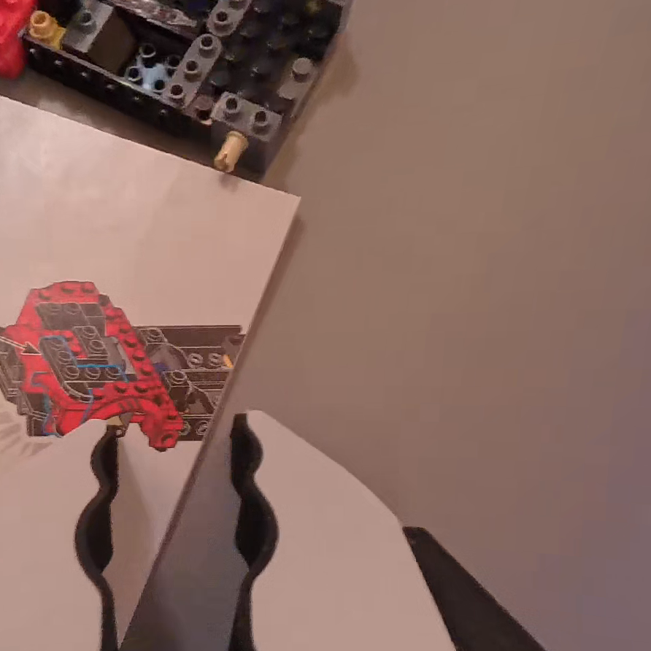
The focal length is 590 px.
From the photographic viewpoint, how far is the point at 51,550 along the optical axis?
0.076 meters

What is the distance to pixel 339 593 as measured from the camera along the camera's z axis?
7.8 cm

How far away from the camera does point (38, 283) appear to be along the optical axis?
0.146 metres

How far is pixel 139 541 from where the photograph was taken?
0.418ft

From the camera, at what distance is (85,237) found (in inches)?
6.05

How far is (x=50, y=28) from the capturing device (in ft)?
0.535

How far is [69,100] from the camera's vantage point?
0.556 feet
